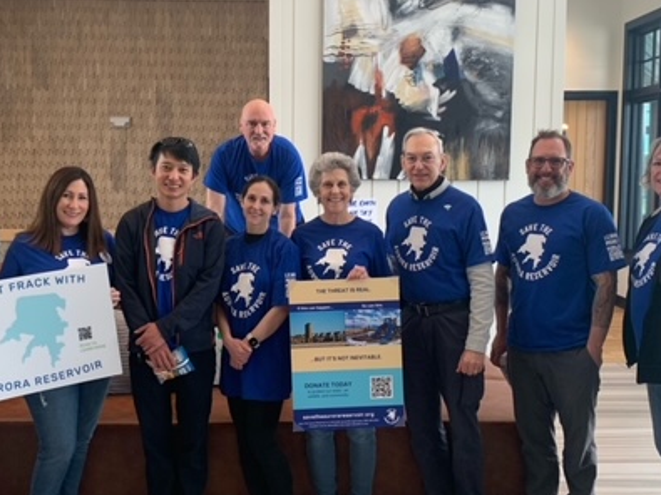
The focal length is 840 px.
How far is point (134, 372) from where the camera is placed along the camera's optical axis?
3.15 m

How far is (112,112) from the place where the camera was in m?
10.1

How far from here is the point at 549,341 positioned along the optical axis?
312 centimetres

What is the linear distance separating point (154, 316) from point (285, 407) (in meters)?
0.89

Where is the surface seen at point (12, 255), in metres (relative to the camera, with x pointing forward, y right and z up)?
(3.09, -1.17, -0.03)

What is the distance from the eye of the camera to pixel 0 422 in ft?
11.2

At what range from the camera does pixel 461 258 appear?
10.4ft

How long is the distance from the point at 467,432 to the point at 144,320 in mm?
1291

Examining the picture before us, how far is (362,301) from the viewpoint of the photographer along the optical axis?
311cm

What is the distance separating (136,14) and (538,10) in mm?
5363

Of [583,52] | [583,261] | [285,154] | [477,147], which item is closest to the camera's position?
[583,261]

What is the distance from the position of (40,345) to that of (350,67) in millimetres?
3826

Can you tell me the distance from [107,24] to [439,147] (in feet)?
25.4

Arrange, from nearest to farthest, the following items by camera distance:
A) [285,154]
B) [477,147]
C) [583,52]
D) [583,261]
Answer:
[583,261] → [285,154] → [477,147] → [583,52]

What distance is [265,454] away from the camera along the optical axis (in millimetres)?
3212

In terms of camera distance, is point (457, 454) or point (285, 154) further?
point (285, 154)

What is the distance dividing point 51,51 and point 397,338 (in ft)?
26.7

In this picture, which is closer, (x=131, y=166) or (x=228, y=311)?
(x=228, y=311)

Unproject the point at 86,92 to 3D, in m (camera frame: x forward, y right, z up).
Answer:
(10.02, -2.92, 1.85)

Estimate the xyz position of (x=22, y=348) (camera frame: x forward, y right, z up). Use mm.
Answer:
(3038, -1112, -365)

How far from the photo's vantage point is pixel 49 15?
9893 mm

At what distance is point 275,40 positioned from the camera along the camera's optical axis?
6284mm

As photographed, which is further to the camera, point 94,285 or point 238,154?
point 238,154
